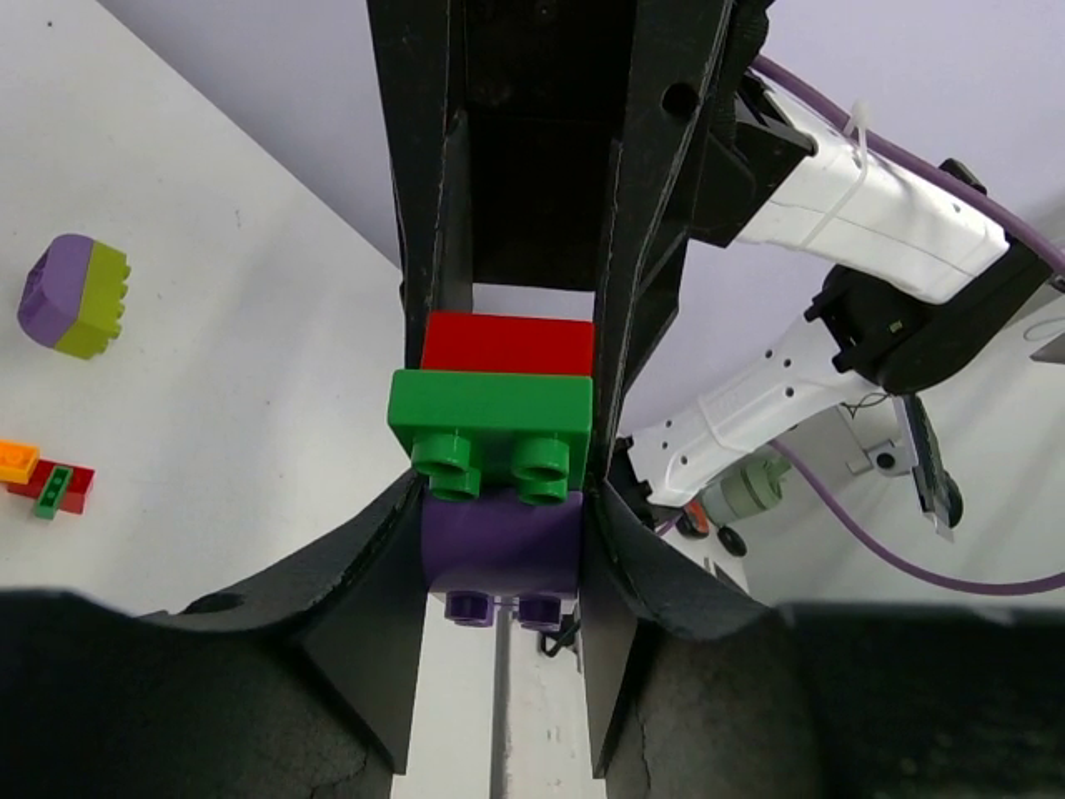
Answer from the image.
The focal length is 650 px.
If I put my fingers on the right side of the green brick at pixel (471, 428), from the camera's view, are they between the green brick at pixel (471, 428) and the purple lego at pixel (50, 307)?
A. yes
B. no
B
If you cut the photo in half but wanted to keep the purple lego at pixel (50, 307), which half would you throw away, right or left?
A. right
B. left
A
